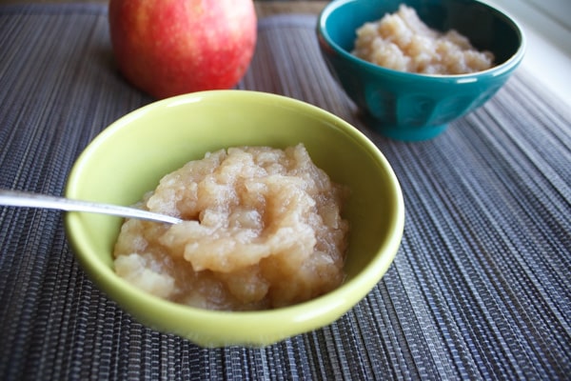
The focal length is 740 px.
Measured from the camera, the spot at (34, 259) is 30.5cm away.
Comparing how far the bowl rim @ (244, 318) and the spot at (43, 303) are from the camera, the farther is the spot at (43, 303).
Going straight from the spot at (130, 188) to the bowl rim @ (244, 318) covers 9.4cm.
